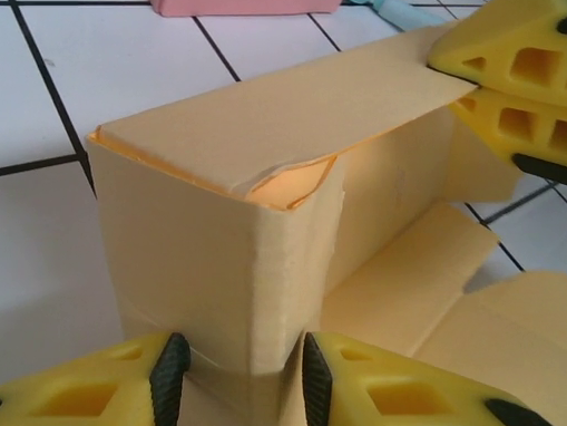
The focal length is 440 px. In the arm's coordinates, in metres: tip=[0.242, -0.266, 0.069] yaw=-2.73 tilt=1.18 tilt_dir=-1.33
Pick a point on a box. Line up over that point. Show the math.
Box: at (217, 244)
Where the gripper would land: (242, 351)
Gap right in the picture ~ -0.015 m
Gap up in the picture ~ 0.009 m
Picture right, in the arm's axes = (cos(yaw), sin(yaw)) = (cos(-2.73), sin(-2.73)) = (-0.916, -0.400)
Picture up, in the arm's axes = (-sin(yaw), cos(yaw)) = (0.400, -0.916)
Move = gap right * picture right + gap up * picture up = -0.015 * (-0.916, -0.400) + 0.009 * (0.400, -0.916) = (0.017, -0.002) m
Goal = tip + move = (0.242, -0.266) + (0.017, -0.002) = (0.259, -0.268) m
Distance to move = sqrt(0.017**2 + (-0.002)**2) = 0.017 m
Lined up before the move (within 0.02 m)? 0.017 < 0.02, so yes
